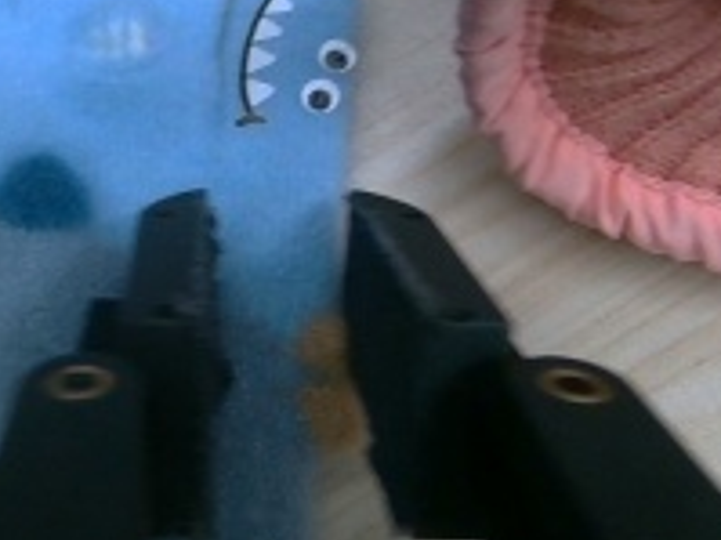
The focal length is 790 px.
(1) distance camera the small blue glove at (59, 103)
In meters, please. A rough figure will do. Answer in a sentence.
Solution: The distance between the lens and the small blue glove at (59, 103) is 0.12m.
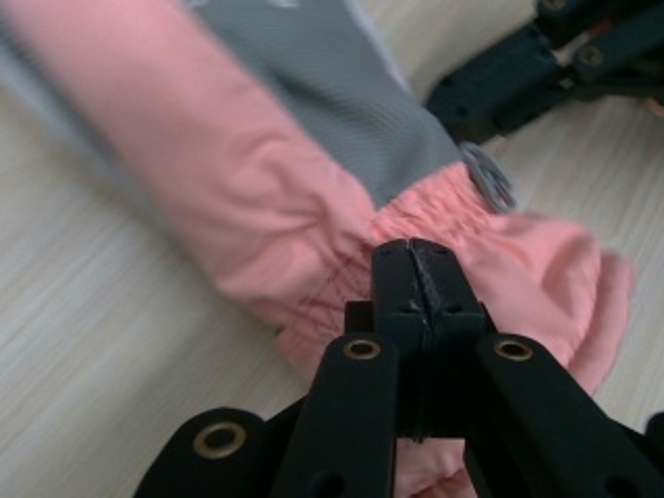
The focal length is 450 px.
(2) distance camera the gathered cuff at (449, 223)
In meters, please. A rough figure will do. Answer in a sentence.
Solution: The distance between the lens and the gathered cuff at (449, 223) is 0.10m.
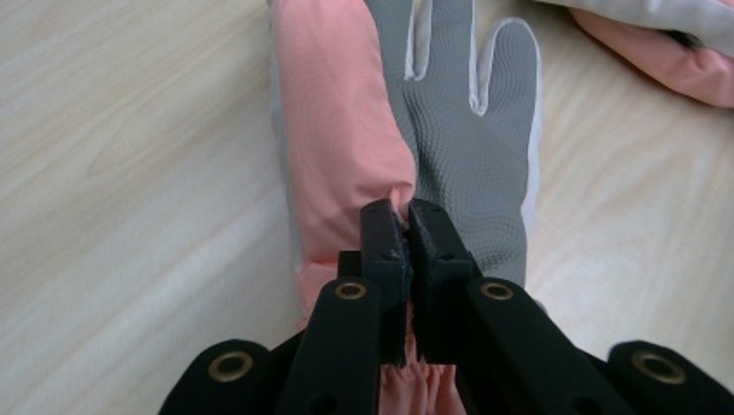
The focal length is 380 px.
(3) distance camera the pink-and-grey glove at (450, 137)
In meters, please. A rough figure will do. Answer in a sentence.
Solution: The distance between the lens and the pink-and-grey glove at (450, 137) is 0.14m.
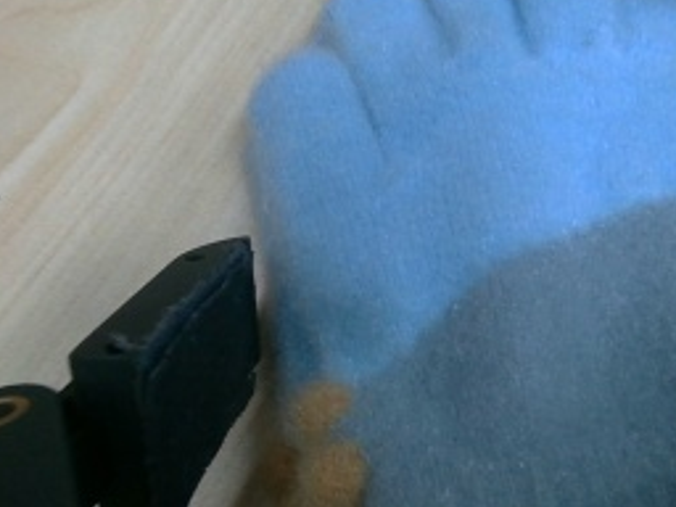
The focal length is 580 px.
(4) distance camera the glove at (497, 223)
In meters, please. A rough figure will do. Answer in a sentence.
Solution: The distance between the lens and the glove at (497, 223) is 0.07m.
